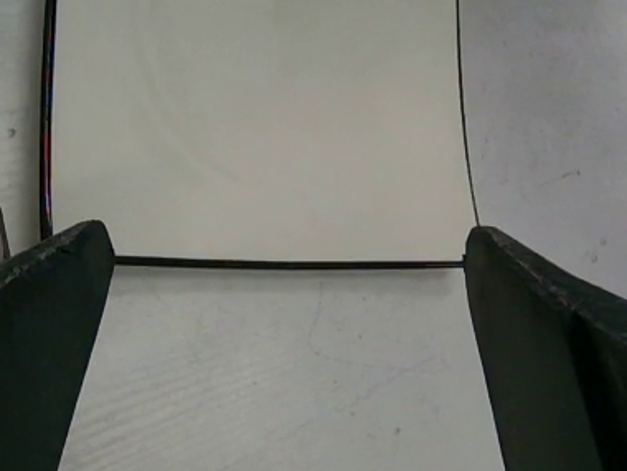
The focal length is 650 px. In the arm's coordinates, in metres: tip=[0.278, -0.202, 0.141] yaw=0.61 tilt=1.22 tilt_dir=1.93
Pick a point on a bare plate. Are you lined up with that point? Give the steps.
Bare plate: pixel (254, 45)
Spot straight below the gripper: (127, 276)
Gap right in the picture ~ 0.050 m
Gap up in the picture ~ 0.107 m
Picture right, in the arm's axes = (cos(yaw), sin(yaw)) = (cos(0.61), sin(0.61)) = (0.820, 0.573)
Picture up, in the arm's axes = (-sin(yaw), cos(yaw)) = (-0.573, 0.820)
Move = gap right * picture right + gap up * picture up = 0.050 * (0.820, 0.573) + 0.107 * (-0.573, 0.820) = (-0.020, 0.116) m
Target = tip + move = (0.278, -0.202) + (-0.020, 0.116) = (0.258, -0.086) m
Length of the move = sqrt((-0.020)**2 + 0.116**2) = 0.118 m
Lined up (within 0.02 m)? 0.118 >= 0.02, so no
